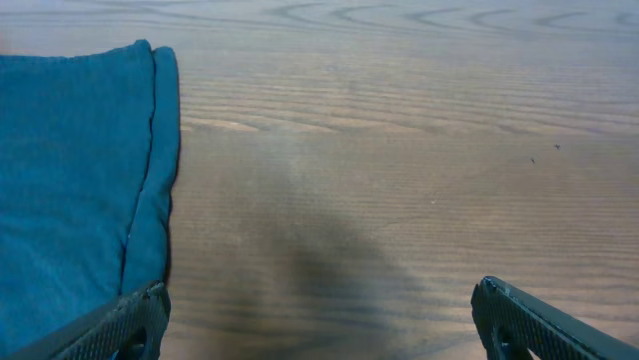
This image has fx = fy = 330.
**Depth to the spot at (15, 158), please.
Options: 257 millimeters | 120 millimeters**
257 millimeters

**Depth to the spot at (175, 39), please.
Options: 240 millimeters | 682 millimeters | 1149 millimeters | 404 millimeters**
404 millimeters

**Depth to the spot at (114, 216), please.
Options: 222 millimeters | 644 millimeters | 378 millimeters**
222 millimeters

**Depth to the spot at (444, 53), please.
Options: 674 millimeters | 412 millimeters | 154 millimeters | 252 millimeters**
412 millimeters

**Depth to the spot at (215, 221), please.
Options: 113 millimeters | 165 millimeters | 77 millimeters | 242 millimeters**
242 millimeters

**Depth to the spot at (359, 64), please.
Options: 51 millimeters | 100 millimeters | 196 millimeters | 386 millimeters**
386 millimeters

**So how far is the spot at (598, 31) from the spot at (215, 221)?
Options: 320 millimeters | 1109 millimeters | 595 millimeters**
595 millimeters

